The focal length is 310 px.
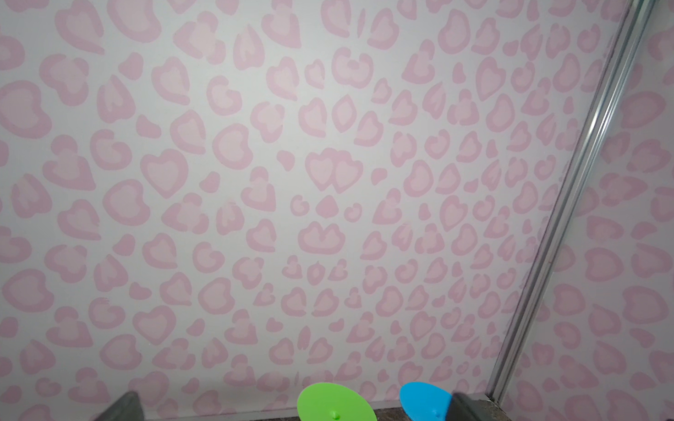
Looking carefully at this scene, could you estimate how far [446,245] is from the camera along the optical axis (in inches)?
29.73

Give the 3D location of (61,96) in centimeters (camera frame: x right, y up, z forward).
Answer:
(-40.0, 15.5, 40.2)

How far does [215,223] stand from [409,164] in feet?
1.336

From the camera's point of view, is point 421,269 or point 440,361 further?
point 440,361

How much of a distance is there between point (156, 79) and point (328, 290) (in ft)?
1.568

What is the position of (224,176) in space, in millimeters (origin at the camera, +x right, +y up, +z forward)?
(-201, 55, 523)

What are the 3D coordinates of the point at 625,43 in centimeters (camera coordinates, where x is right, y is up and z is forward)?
(60.5, 32.9, 78.9)

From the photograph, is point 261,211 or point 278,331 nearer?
point 261,211

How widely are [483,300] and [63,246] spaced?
0.917 m

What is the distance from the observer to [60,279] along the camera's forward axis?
0.437m

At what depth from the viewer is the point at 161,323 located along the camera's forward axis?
518mm

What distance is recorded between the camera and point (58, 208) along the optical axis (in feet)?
1.381

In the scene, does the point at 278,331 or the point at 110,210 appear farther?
the point at 278,331

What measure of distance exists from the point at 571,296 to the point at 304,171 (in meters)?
0.716

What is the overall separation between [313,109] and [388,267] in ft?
1.164

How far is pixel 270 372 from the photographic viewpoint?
632mm

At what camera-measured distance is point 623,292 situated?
2.438 feet

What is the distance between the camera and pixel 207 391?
1.905 feet

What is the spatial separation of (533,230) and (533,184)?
112mm

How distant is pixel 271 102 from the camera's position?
1.758ft

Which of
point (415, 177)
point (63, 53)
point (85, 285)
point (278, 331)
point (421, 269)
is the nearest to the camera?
point (63, 53)

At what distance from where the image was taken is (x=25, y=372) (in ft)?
1.431

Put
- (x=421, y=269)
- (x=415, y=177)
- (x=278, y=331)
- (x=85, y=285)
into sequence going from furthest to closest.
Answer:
(x=421, y=269) > (x=415, y=177) > (x=278, y=331) > (x=85, y=285)
